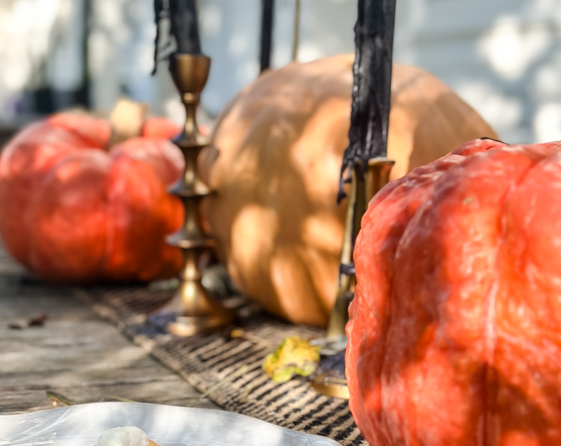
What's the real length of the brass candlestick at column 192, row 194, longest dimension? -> ~22.4 cm
